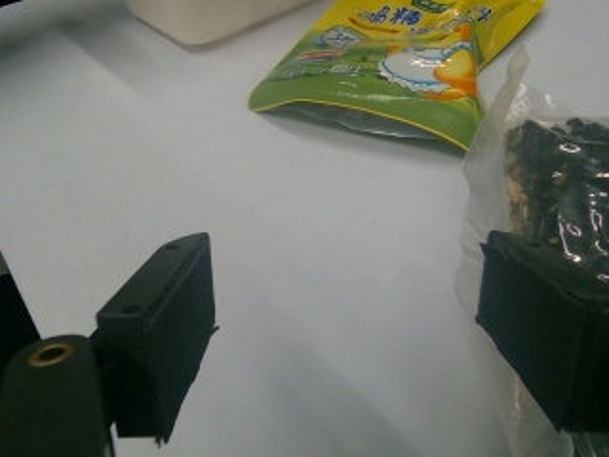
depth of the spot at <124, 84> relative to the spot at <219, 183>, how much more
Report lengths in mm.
around 80 mm
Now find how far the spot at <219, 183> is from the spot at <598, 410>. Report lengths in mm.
around 187 mm
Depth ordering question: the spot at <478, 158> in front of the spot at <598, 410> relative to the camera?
no
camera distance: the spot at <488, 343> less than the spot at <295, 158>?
yes
